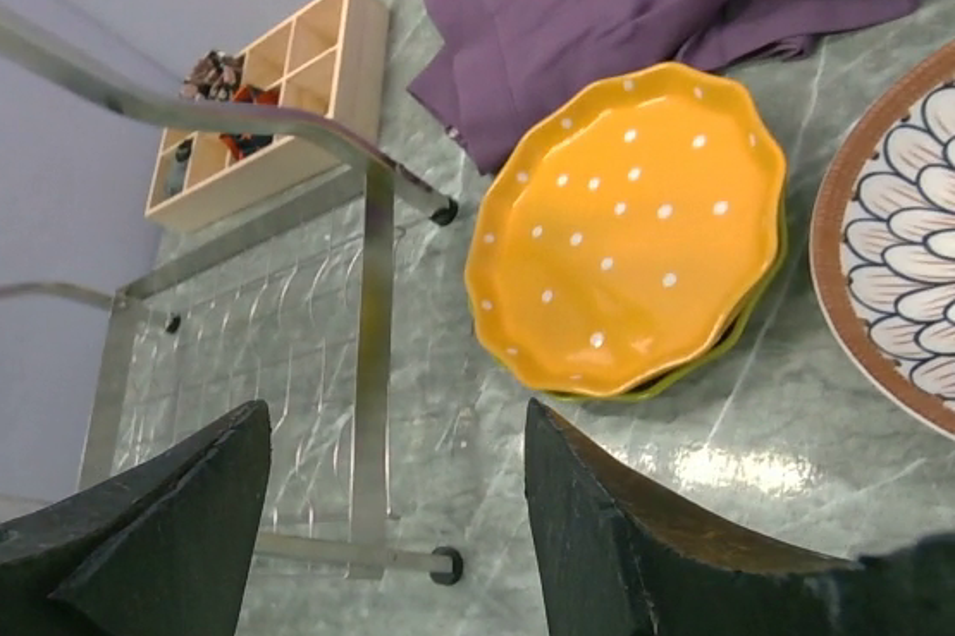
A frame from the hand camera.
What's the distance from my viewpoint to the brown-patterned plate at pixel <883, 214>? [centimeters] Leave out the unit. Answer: 30.2
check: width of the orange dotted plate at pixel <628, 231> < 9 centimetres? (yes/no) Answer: no
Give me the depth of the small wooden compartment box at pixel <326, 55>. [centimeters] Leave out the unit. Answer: 61.0
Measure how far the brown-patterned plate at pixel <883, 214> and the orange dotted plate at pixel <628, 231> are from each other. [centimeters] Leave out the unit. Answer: 12.1
